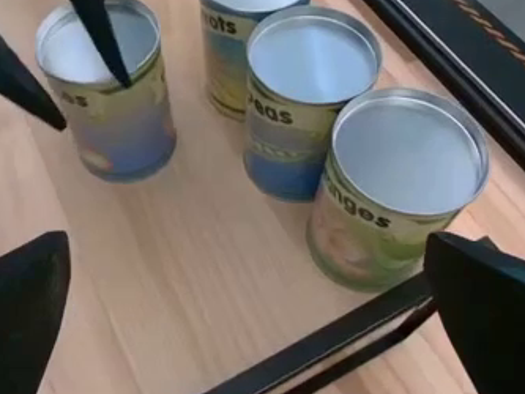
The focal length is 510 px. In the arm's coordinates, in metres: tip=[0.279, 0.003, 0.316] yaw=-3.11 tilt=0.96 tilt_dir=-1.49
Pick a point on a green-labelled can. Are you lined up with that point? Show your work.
Green-labelled can: pixel (405, 172)
Going straight down, the gripper lands at: (252, 389)
Gap right in the picture ≈ 0.069 m
Gap up in the picture ≈ 0.075 m
Picture right, in the arm's axes = (cos(yaw), sin(yaw)) = (cos(-3.11), sin(-3.11)) = (-1.000, -0.032)
Picture up, in the arm's axes = (-sin(yaw), cos(yaw)) = (0.032, -1.000)
Move = gap right · picture right + gap up · picture up = 0.069 · (-1.000, -0.032) + 0.075 · (0.032, -1.000) = (-0.067, -0.077) m
Goal = tip + move = (0.279, 0.003) + (-0.067, -0.077) = (0.212, -0.074) m
Length of the move = √((-0.067)² + (-0.077)²) = 0.102 m
Lined up (within 0.02 m)? 0.102 ≥ 0.02, so no
